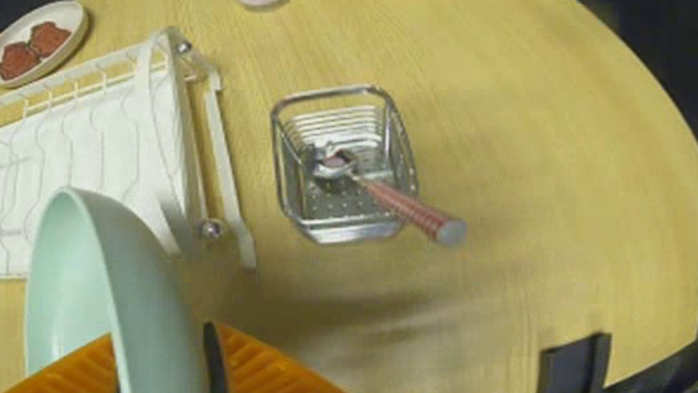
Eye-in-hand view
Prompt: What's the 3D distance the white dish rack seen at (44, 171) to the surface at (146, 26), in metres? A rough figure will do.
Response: 0.24 metres.

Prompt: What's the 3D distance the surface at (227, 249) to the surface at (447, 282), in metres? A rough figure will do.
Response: 0.18 metres.

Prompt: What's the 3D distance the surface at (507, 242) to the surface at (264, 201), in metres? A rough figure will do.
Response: 0.21 metres.

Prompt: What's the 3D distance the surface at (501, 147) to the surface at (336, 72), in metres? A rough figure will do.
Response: 0.18 metres.

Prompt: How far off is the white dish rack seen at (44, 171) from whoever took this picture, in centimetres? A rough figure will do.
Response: 38 centimetres.

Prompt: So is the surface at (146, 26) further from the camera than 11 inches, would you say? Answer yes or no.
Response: Yes.

